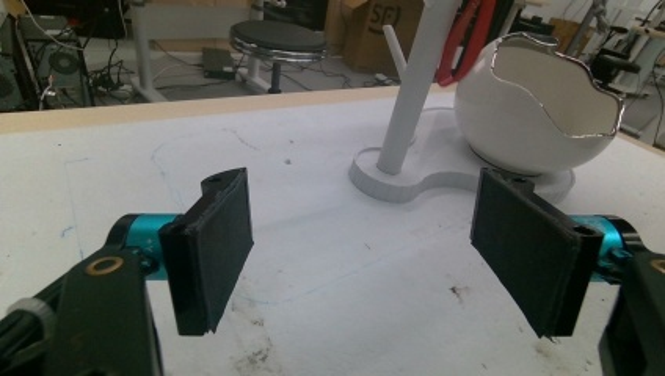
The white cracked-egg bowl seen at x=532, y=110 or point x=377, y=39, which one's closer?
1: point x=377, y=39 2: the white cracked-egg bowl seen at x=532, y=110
2: the white cracked-egg bowl seen at x=532, y=110
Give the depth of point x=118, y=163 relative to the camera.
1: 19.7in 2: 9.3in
2: 9.3in
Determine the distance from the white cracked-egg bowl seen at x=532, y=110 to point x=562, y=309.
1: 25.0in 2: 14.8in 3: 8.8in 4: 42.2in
3: 8.8in
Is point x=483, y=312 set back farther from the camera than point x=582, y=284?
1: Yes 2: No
1: Yes
